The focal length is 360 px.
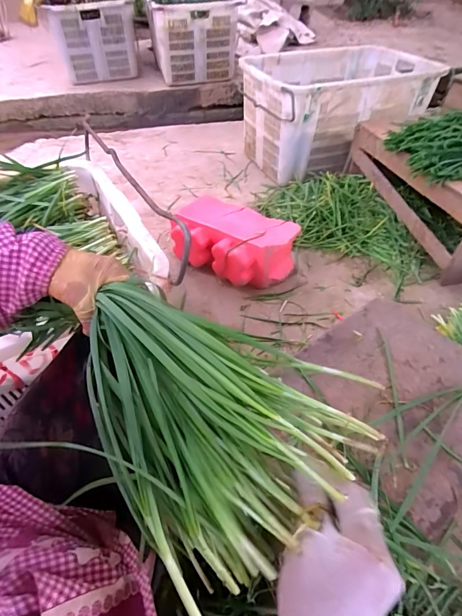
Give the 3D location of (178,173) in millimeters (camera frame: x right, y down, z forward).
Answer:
(-226, -561, 1499)

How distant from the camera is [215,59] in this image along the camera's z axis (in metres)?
2.008

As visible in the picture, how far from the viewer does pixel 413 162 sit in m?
1.004

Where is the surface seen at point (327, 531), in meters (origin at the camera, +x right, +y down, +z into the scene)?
(0.063, 0.148, 0.236)

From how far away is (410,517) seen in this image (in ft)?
1.472

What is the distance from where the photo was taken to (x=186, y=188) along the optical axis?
1408 mm

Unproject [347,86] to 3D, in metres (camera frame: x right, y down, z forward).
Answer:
(0.388, -0.747, 1.248)

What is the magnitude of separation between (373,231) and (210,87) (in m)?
1.515

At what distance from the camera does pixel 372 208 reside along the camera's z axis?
1.207 m

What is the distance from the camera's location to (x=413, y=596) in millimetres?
538

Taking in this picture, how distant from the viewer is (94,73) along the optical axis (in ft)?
6.217

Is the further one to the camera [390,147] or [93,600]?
[390,147]

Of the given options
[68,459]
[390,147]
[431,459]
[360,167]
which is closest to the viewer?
[68,459]

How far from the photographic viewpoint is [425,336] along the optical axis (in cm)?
64.6

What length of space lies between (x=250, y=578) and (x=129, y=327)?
0.207 meters

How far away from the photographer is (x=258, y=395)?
0.856 feet

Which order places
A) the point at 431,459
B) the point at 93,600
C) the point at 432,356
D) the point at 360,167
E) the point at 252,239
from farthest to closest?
the point at 360,167
the point at 252,239
the point at 432,356
the point at 431,459
the point at 93,600

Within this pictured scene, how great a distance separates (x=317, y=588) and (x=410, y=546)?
284 millimetres

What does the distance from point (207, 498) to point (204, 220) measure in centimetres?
86.4

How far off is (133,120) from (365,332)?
1915 mm

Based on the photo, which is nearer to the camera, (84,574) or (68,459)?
(84,574)

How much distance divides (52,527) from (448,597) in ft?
1.962

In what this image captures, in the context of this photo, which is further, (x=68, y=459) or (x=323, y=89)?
(x=323, y=89)
